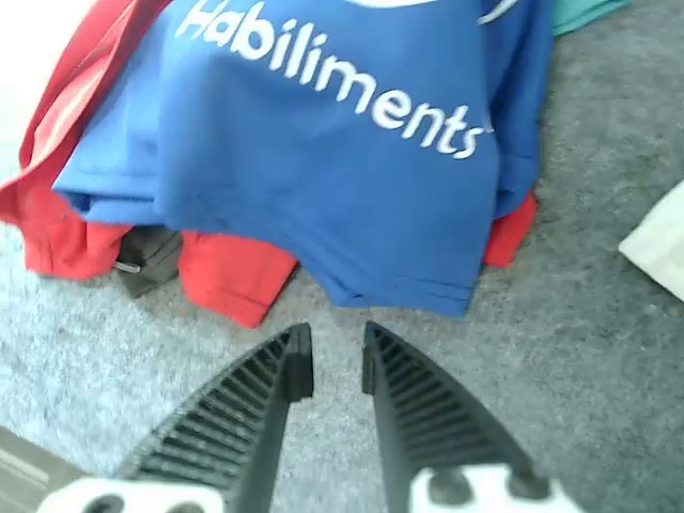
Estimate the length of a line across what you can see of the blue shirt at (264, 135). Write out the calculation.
True span: about 21.5 cm
Endpoints: (92, 119), (539, 162)
Span in pixels = sqrt((539 - 92)^2 + (162 - 119)^2) = 449 px
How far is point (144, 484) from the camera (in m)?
0.077
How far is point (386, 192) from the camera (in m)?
0.196
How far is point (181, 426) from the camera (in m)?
0.092
